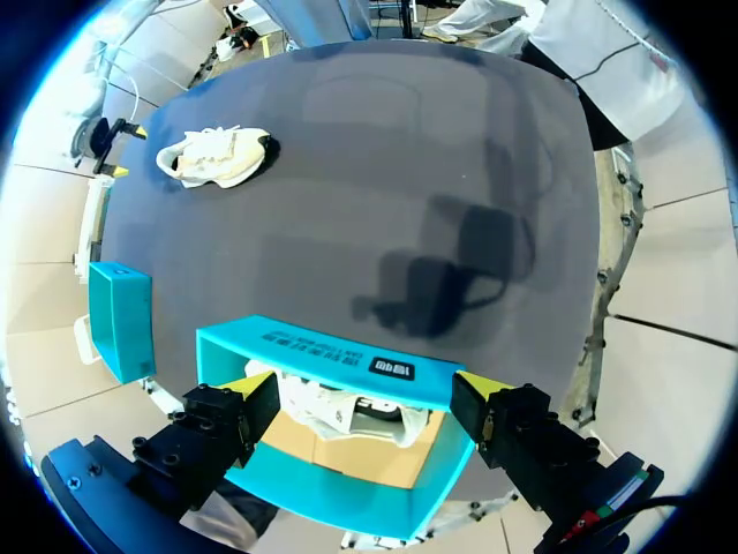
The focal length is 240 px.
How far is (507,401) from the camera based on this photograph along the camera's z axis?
7.2cm

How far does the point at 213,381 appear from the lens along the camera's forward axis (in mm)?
301

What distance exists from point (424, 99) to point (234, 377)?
0.595 meters

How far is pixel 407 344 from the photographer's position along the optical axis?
1.174 feet

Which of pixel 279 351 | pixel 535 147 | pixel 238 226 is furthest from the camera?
pixel 238 226

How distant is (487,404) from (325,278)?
0.325m

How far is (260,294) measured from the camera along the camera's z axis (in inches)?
15.90

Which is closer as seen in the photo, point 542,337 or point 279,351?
point 279,351

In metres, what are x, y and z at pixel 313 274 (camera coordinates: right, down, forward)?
(-0.086, -0.014, 0.383)

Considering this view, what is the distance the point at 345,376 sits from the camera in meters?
0.250

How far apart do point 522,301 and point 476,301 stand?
0.261 feet

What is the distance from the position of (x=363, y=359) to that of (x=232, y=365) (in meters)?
0.228

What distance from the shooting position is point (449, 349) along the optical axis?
34.6 centimetres

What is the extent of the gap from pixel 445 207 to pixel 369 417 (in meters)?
0.327

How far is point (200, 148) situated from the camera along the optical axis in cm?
32.3

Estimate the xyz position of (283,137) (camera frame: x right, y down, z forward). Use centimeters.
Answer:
(-16.1, -27.8, 39.0)

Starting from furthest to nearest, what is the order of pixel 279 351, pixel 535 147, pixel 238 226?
pixel 238 226 > pixel 535 147 > pixel 279 351

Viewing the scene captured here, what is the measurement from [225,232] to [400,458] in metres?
0.545

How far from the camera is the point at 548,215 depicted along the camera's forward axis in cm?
30.8

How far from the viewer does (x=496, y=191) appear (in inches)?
12.78

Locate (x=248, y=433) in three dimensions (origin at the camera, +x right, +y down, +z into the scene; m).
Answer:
(-0.043, 0.055, 0.069)

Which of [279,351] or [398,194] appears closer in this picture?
[279,351]

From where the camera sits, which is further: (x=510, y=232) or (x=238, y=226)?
(x=238, y=226)
